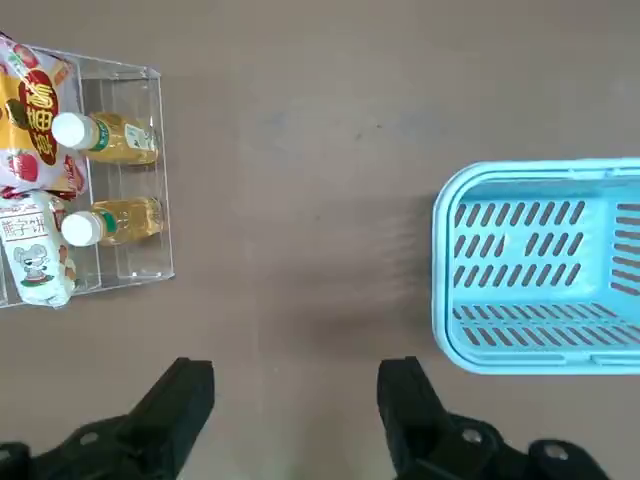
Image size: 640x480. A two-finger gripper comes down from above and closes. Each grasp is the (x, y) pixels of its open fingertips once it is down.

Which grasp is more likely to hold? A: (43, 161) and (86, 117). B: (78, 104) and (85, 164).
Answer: B

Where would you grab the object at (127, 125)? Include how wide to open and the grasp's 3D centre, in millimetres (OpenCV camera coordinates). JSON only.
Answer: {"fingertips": [[80, 98], [95, 169]], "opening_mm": 84, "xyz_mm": [-282, -132, 460]}

